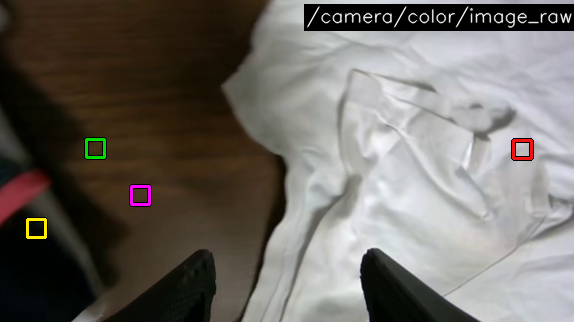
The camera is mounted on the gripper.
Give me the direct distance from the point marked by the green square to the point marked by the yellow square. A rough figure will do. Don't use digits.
six centimetres
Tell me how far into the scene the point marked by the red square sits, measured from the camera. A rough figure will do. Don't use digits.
twenty-three centimetres
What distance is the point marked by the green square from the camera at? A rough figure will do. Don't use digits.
eighteen centimetres
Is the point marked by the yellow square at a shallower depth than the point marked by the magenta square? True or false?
true
